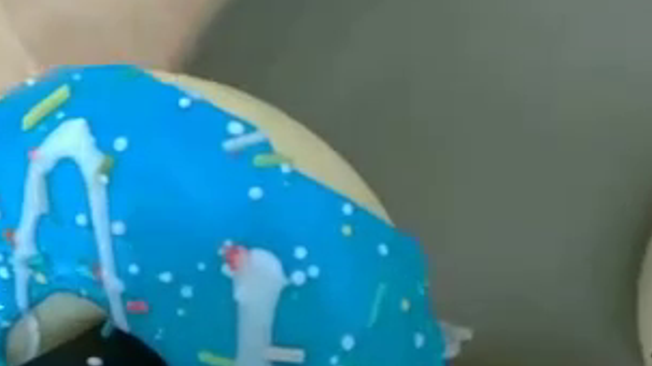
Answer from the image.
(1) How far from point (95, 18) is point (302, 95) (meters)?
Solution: 0.042 m
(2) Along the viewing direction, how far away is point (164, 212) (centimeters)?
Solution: 7.8 cm
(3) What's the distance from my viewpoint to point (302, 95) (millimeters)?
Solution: 123 mm
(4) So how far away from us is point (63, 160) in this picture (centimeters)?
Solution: 8.0 cm
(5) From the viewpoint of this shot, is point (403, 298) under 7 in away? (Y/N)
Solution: Y
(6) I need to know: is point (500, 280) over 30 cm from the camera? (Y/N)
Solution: N
